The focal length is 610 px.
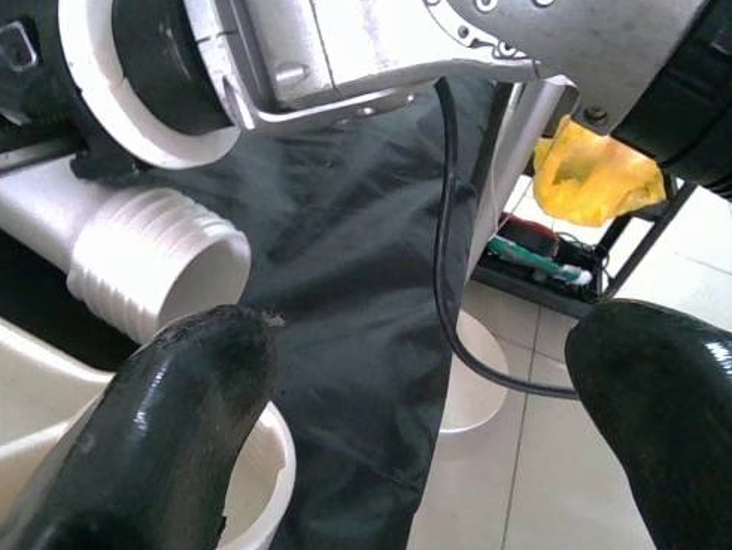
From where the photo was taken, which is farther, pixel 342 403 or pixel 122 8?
pixel 342 403

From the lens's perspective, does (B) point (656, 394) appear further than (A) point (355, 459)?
No

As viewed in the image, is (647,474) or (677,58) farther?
(677,58)

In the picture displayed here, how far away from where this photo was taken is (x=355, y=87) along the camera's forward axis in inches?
5.52

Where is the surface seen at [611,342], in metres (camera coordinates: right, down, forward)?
(0.037, 0.010, 0.088)

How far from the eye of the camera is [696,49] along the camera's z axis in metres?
0.115

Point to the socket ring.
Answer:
(249, 519)

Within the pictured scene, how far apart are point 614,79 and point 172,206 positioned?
0.415 feet

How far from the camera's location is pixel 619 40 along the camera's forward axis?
119 millimetres

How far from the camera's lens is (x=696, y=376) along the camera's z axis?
0.069 metres

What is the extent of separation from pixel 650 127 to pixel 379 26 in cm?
6.4

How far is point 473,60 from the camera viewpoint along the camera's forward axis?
0.132m

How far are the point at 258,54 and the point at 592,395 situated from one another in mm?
105

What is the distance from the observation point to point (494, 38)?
128 mm

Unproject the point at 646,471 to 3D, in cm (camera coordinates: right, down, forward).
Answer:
(3.7, 2.6, 7.8)

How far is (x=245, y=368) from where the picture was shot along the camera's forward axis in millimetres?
87

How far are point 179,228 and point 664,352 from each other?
143 millimetres

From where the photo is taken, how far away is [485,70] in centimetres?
13.4
